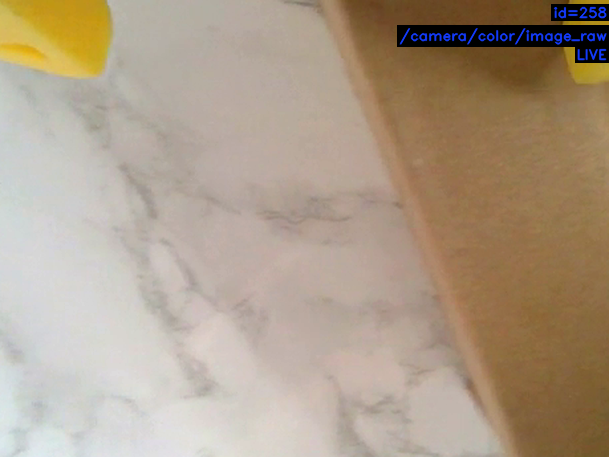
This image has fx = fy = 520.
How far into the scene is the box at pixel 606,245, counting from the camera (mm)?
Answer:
approximately 98 millimeters
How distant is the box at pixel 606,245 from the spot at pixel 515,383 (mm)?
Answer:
approximately 33 millimeters
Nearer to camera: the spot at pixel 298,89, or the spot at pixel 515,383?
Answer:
the spot at pixel 515,383
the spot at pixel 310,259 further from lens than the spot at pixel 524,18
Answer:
yes
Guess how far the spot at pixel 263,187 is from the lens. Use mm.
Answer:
approximately 261 millimeters
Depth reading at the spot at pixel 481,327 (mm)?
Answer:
approximately 101 millimeters
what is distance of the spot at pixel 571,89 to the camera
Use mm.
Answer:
approximately 91 millimeters
